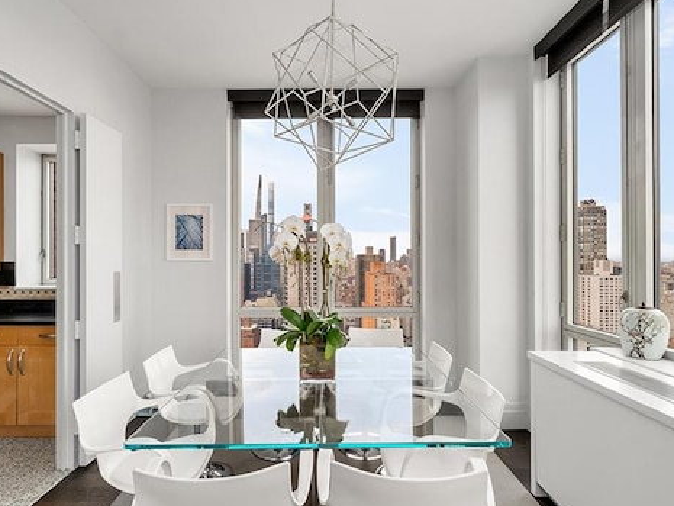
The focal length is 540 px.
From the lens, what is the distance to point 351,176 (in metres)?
4.94

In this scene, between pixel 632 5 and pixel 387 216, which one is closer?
pixel 632 5

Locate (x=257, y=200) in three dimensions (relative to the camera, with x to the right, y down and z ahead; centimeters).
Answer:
(-74, -48, 499)

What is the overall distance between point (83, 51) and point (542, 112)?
314 centimetres

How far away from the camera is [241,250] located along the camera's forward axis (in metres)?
5.01

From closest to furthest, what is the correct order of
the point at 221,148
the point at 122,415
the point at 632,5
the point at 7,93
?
the point at 122,415 → the point at 632,5 → the point at 7,93 → the point at 221,148

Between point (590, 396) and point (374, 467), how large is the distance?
1.36 meters

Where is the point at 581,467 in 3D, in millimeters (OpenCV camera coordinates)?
(1082, 948, 2385)

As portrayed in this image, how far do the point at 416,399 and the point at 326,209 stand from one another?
2883 millimetres

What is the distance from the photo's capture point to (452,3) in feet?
10.7

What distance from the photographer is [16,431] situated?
3.83 meters

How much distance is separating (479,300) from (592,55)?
5.91 feet

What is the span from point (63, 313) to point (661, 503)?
315cm

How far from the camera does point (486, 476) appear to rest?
142 cm

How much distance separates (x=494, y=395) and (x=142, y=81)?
384 centimetres

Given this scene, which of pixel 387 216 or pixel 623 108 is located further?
pixel 387 216

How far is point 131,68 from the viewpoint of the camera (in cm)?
426

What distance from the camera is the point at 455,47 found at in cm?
393

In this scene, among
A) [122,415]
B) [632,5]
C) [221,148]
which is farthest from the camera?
[221,148]

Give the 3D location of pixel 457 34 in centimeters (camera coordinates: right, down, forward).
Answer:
(81, -148, 372)

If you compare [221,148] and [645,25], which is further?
[221,148]

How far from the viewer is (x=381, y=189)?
4960mm

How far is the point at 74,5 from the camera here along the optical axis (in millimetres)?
3213
